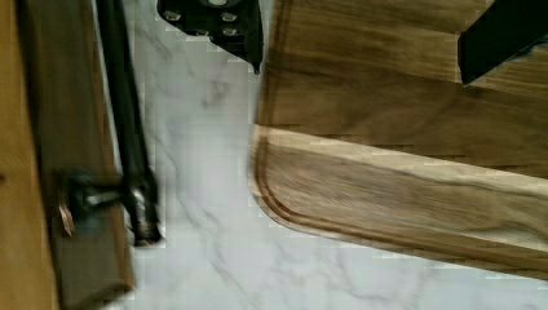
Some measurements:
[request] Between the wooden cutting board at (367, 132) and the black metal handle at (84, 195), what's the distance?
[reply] My estimate is 243 millimetres.
